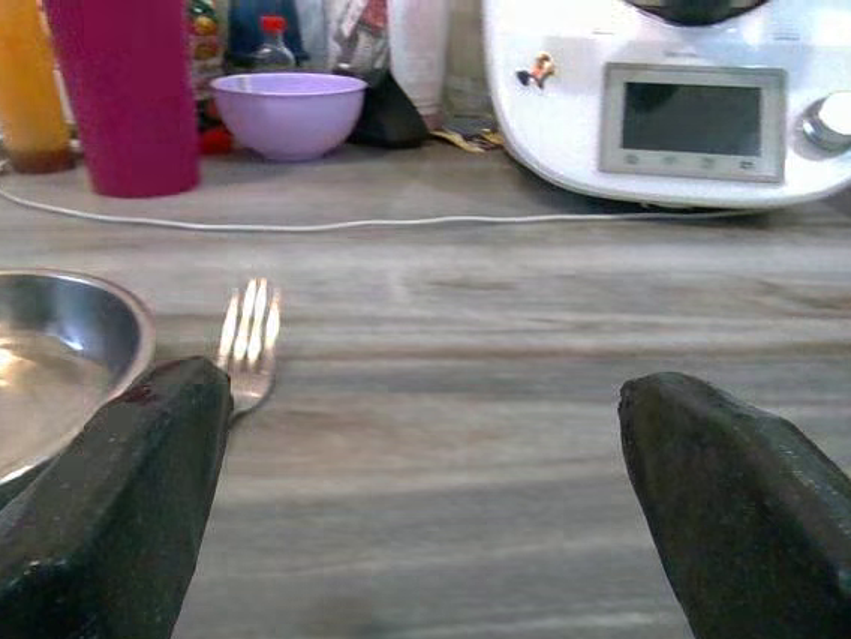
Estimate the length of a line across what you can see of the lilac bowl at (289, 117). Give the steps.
Real span ≈ 11.9 cm
Endpoints: (222, 117), (357, 117)
Span in pixels = 357 − 222 = 135 px
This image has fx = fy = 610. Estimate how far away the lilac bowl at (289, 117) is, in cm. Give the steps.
Depth = focal length × real span ÷ span in pixels = 610 × 11.9 ÷ 135 = 53.8 cm
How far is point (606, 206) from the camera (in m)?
0.46
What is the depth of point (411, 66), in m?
0.62
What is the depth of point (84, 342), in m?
0.24
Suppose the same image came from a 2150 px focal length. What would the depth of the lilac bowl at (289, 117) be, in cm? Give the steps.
Depth = focal length × real span ÷ span in pixels = 2150 × 11.9 ÷ 135 = 189.5 cm
